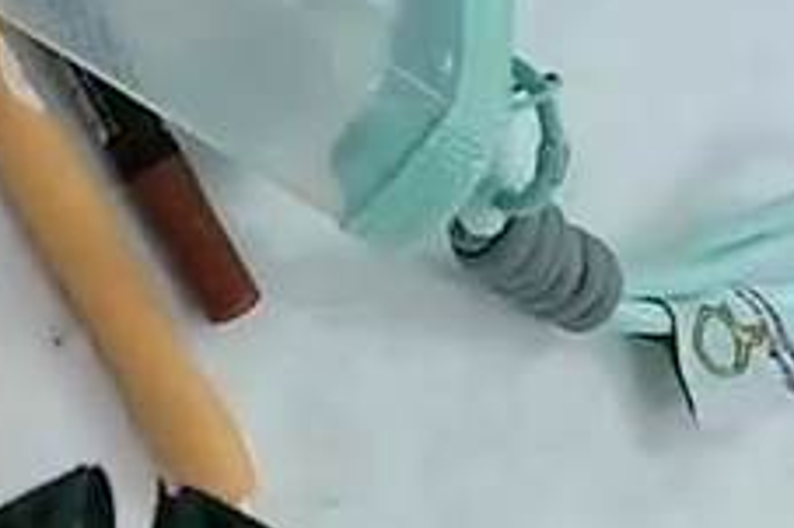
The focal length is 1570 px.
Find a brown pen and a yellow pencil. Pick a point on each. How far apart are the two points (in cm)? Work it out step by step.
Brown pen: pixel (180, 222), depth ≈ 24.0 cm
Yellow pencil: pixel (71, 246), depth ≈ 23.0 cm
Difference across the image ≈ 1.6 cm
Depth difference = 24.0 - 23.0 = 1.0 cm
Total distance = √(difference across the image² + depth difference²) = √(1.6² + 1.0²) = 1.9 cm
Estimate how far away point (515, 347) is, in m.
0.271
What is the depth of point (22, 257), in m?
0.235
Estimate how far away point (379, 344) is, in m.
0.259
